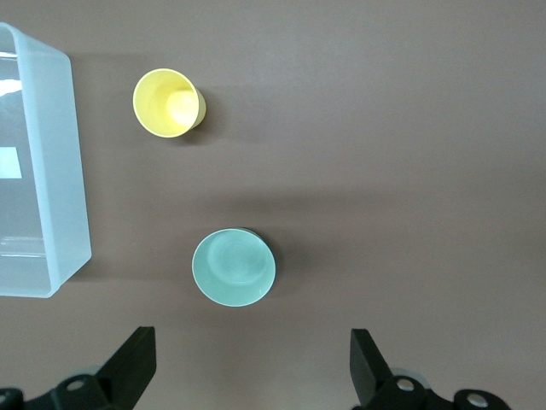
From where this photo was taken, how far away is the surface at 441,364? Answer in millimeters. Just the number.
555
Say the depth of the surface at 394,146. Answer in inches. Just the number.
18.3
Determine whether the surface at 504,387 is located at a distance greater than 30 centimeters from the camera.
yes
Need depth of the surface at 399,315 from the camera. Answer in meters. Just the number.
0.534
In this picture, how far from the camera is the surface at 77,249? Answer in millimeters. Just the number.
477
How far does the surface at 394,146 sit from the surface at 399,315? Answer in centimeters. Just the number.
27.2
